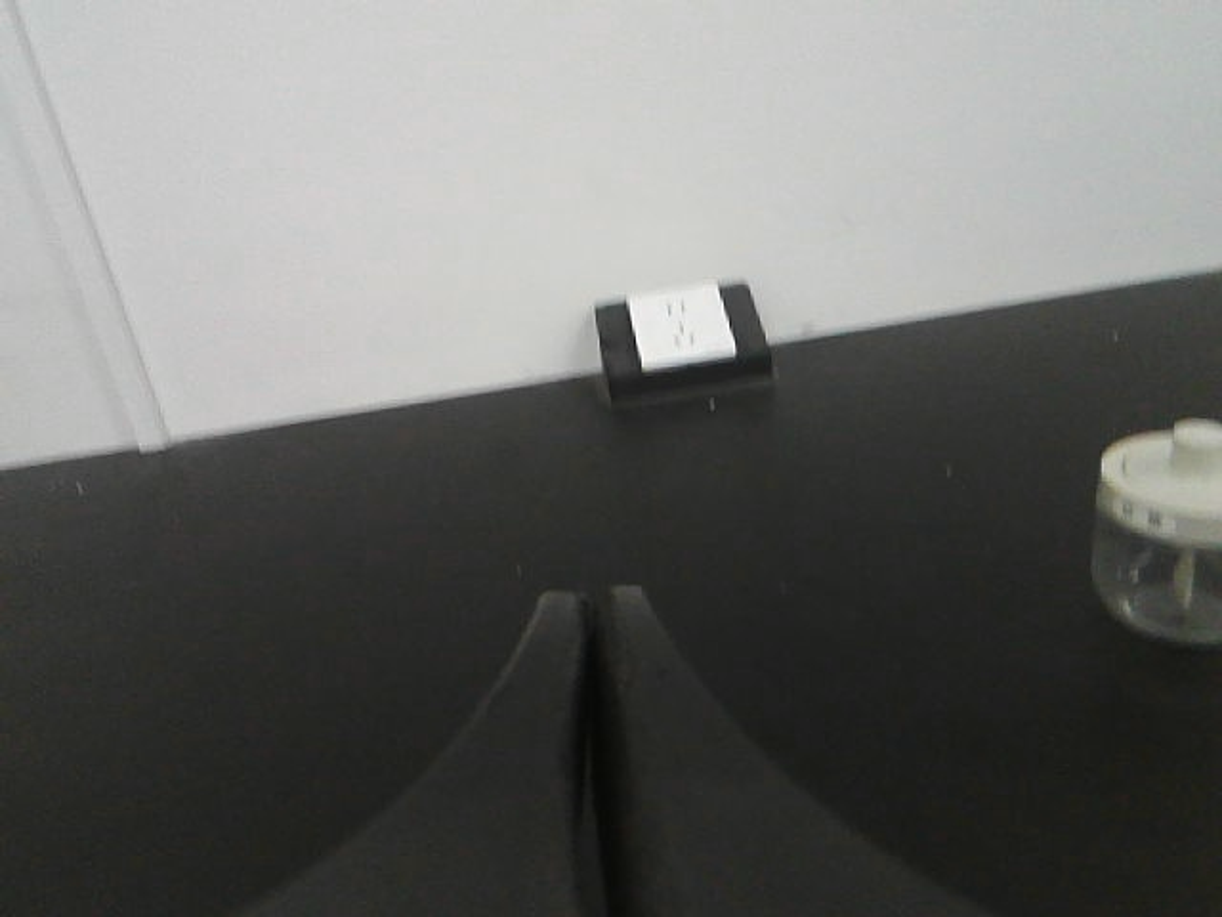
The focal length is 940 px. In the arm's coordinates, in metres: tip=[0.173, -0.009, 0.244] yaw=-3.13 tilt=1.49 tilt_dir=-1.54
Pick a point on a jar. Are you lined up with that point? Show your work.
Jar: pixel (1156, 564)
Spot straight below the gripper: below the image
Gap right in the image ~ 0.233 m
Gap up in the image ~ 0.254 m
Image right, in the arm's axes = (cos(yaw), sin(yaw)) = (cos(-3.13), sin(-3.13)) = (-1.000, -0.012)
Image up, in the arm's axes = (-sin(yaw), cos(yaw)) = (0.012, -1.000)
Move = gap right * image right + gap up * image up = 0.233 * (-1.000, -0.012) + 0.254 * (0.012, -1.000) = (-0.230, -0.257) m
Target = tip + move = (0.173, -0.009) + (-0.230, -0.257) = (-0.057, -0.266) m
Distance to move = sqrt((-0.230)**2 + (-0.257)**2) = 0.345 m
Lined up (within 0.02 m)? 0.345 >= 0.02, so no
